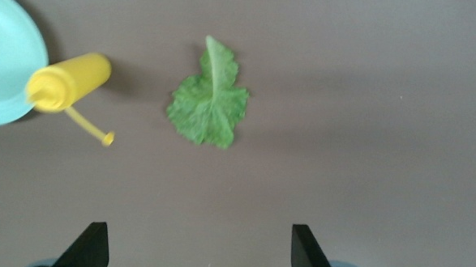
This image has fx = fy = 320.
Input: Is the mint-green plate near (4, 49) less than 30 inches away from the gripper tips or not? Reply YES or NO.
Output: YES
Input: tool tip to the yellow squeeze bottle, distance please
Output: 9.4 inches
Input: How far is the lettuce leaf from where the fingertips are?
Output: 12.4 inches
